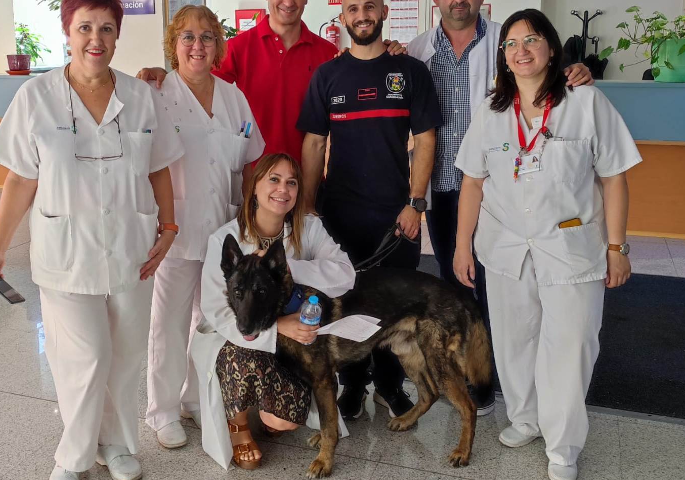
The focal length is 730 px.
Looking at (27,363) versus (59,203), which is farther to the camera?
(27,363)

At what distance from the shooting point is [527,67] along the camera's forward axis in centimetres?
219

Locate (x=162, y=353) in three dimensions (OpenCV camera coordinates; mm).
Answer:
(-618, 387, 2493)

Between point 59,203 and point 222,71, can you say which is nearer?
point 59,203

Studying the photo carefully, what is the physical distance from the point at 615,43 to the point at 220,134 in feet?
24.7

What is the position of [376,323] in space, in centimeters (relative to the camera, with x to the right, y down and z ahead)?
(11, 26, 233)

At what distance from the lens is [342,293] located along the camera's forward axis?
2.29 meters

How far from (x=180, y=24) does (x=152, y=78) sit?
23 centimetres

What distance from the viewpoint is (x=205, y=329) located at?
246 cm

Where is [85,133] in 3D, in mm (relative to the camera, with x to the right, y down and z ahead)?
(-729, -300, 2016)

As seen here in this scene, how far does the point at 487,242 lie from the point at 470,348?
357 millimetres

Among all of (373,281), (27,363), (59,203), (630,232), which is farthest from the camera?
(630,232)

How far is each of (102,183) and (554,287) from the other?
4.55 ft

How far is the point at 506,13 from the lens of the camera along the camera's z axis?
27.5ft

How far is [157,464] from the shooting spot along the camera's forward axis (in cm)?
241

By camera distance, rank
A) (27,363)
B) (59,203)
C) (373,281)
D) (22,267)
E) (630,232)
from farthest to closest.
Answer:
(630,232) > (22,267) > (27,363) > (373,281) > (59,203)

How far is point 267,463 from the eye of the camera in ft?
7.98

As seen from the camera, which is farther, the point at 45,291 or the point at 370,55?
the point at 370,55

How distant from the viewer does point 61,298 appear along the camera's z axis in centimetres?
207

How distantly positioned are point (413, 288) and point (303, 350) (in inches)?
16.3

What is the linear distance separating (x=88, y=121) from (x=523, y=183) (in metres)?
1.31

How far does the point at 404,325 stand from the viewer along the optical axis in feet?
7.93

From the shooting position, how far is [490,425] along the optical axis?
8.94 ft
